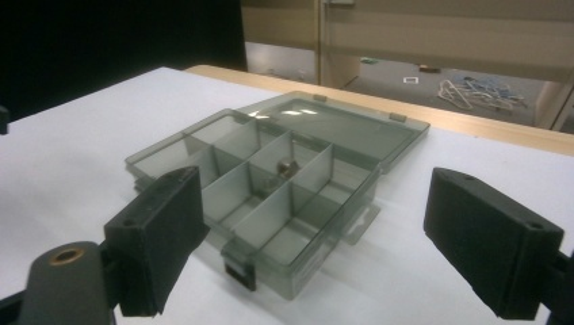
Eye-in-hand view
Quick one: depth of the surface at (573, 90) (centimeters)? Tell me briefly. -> 120 centimeters, roughly.
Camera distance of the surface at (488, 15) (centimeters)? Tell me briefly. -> About 123 centimeters from the camera.
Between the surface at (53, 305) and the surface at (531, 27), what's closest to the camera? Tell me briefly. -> Closer: the surface at (53, 305)
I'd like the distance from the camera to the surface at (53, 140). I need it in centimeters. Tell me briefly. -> It's about 40 centimeters away.
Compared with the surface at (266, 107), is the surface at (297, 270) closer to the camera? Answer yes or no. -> yes
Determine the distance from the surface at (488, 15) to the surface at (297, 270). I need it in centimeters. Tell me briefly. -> Straight line: 151 centimeters.
